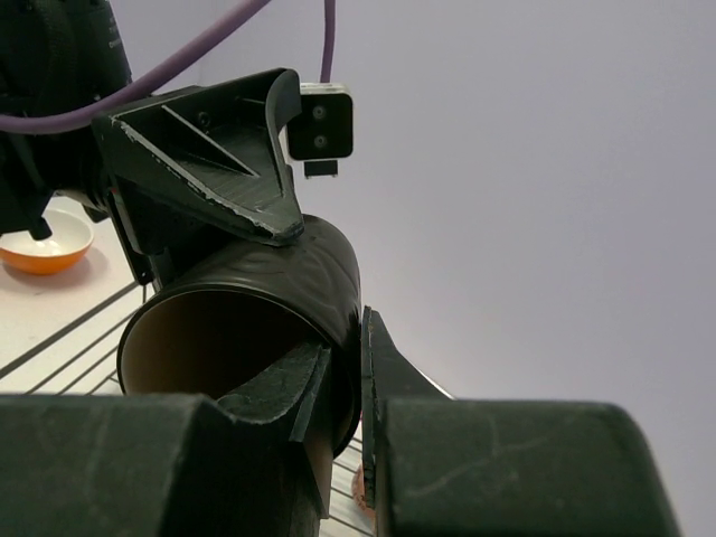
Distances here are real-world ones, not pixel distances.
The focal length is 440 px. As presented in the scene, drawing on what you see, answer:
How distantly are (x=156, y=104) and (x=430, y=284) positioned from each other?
561 millimetres

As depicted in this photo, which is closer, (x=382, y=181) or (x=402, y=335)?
(x=382, y=181)

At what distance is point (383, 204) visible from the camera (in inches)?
27.46

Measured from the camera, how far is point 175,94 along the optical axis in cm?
17.9

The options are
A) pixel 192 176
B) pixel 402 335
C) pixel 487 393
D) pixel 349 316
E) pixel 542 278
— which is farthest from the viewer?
pixel 402 335

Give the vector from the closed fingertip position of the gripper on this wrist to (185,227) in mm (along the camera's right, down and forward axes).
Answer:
(-78, -36, 53)

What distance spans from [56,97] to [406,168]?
1.648 feet

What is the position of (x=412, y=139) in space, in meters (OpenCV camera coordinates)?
(0.066, -0.185, 0.643)

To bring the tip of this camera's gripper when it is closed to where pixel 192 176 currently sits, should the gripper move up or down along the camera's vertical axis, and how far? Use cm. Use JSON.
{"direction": "up", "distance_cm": 5.0}

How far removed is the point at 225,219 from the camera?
14.3 cm

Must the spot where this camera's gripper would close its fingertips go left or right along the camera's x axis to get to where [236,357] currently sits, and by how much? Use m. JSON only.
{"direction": "left", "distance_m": 0.037}

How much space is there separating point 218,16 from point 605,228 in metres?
0.741

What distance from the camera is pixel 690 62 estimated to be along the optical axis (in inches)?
17.83

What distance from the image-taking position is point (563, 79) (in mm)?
518

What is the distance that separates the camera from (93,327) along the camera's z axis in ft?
1.804

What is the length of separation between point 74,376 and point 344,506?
1.095 ft

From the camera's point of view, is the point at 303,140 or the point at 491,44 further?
the point at 491,44

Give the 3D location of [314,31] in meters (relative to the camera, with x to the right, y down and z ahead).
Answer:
(-0.081, -0.365, 0.681)

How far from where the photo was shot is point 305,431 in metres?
0.080

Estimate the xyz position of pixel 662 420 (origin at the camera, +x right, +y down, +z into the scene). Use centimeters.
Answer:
(37.8, 19.7, 55.5)

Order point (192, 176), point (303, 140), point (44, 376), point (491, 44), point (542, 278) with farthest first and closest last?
point (542, 278)
point (491, 44)
point (44, 376)
point (303, 140)
point (192, 176)

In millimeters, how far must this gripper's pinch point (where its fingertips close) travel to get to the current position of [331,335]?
34

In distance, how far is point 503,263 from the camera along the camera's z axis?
0.617m

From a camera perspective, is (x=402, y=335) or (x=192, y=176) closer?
(x=192, y=176)

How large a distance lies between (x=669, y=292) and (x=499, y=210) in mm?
224

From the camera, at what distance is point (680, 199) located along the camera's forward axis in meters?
0.488

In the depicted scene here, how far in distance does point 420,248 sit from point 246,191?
548 mm
